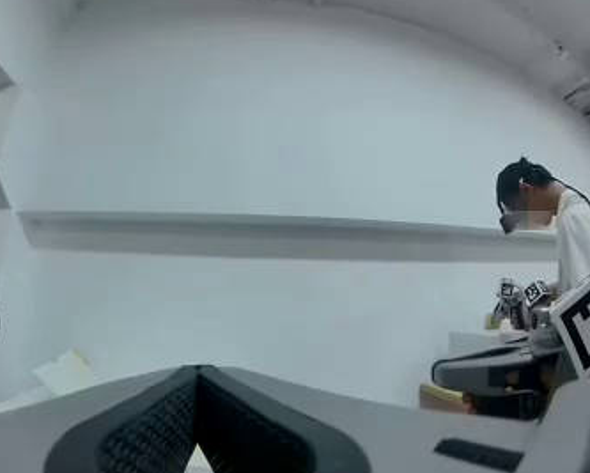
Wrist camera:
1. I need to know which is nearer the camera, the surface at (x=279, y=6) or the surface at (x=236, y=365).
The surface at (x=236, y=365) is closer.
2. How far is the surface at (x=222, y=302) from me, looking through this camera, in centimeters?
It's about 111.9 cm away.
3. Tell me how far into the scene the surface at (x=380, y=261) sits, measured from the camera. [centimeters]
Estimated at 139.8 cm.
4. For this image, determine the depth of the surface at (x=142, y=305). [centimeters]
Roughly 100.4 cm from the viewpoint.
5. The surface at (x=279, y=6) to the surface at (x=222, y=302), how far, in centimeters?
They're about 189.9 cm apart.
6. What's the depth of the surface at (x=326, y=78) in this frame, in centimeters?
140.2 cm.
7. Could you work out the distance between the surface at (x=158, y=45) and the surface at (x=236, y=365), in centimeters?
Estimated: 174.2 cm.
